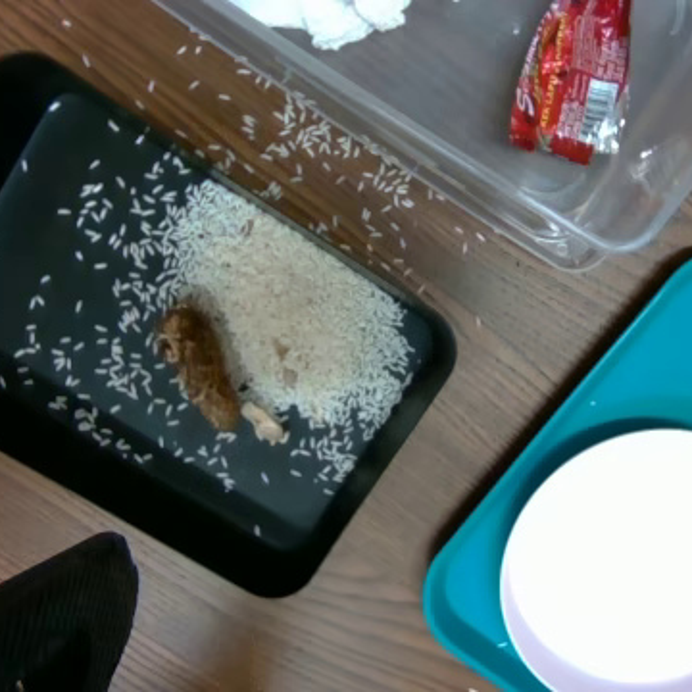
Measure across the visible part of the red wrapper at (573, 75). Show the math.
Actual size ≈ 5.4 cm
Edge pixels: (525, 65), (624, 86)
Apparent size = √((624 − 525)² + (86 − 65)²) = 101 px
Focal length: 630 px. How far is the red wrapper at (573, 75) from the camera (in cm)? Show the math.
Distance = focal length × actual size / apparent size = 630 × 5.4 / 101 = 33.7 cm
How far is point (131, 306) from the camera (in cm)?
34.9
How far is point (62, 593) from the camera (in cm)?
7.7
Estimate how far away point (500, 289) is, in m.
0.364
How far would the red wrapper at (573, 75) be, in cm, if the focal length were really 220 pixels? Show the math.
Distance = focal length × actual size / apparent size = 220 × 5.4 / 101 = 11.8 cm
